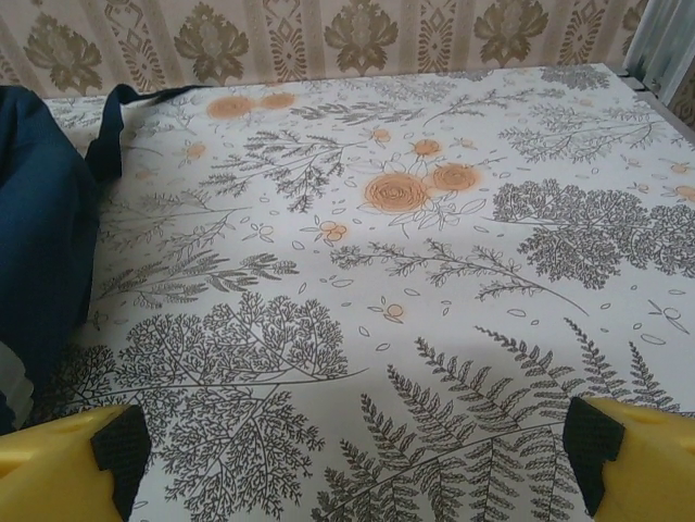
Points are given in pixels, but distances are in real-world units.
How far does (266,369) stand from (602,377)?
0.147 meters

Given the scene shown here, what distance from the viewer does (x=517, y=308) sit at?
0.208 metres

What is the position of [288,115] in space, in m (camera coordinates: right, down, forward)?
(-0.051, -0.119, 0.348)

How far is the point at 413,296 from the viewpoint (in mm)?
216

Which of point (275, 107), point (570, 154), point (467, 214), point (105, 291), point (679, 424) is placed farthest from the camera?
point (275, 107)

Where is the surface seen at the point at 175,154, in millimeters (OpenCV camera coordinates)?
(-131, -79, 315)

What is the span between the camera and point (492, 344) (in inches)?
7.68

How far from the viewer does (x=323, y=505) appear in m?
0.153

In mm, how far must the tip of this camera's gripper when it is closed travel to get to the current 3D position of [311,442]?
86

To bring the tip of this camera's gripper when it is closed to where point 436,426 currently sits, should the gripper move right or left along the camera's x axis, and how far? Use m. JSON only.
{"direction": "right", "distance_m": 0.033}

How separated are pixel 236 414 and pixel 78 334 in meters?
0.097

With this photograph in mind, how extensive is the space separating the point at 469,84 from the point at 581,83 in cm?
9.7

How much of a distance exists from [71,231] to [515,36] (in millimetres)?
420

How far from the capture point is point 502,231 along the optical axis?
0.807 ft

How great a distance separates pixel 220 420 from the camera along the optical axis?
17.6cm

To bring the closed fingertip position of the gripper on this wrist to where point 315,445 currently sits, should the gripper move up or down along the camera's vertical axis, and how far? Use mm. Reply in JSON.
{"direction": "down", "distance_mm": 38}

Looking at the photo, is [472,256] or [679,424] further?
[472,256]

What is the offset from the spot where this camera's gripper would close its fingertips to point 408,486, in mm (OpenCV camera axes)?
(20, 48, 63)

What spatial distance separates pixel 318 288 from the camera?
222mm

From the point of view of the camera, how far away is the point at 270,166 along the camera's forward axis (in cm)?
29.9

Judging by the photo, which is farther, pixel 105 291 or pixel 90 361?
pixel 105 291

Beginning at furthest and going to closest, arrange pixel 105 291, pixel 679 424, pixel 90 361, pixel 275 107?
pixel 275 107
pixel 105 291
pixel 90 361
pixel 679 424

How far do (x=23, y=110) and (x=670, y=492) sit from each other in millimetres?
252

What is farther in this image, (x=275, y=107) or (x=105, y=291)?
(x=275, y=107)

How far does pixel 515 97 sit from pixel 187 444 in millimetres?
348

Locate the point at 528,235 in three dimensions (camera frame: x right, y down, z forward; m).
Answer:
(0.102, -0.014, 0.242)

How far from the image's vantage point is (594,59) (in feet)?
1.408
